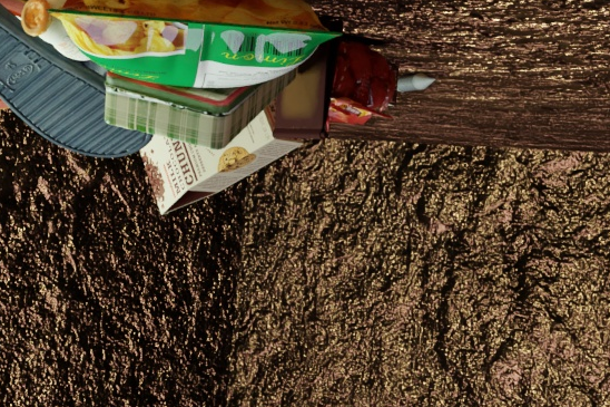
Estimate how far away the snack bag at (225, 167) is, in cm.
127.3
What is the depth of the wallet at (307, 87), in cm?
99.1
